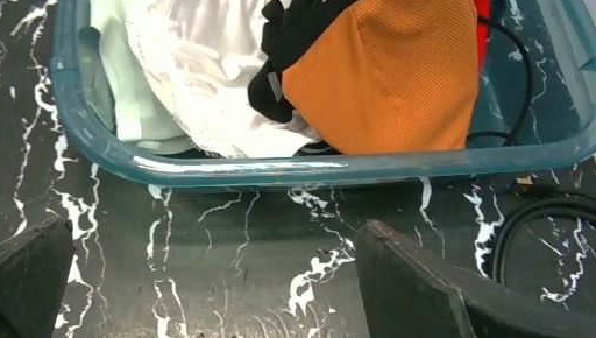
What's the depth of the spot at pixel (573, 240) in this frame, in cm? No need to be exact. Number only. 39
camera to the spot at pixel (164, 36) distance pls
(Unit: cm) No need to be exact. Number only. 31
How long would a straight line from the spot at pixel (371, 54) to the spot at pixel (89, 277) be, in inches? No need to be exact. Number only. 9
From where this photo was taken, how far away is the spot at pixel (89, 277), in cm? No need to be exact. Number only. 31
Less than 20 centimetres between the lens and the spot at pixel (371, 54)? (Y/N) N
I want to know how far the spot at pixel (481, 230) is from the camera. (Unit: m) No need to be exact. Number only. 0.38
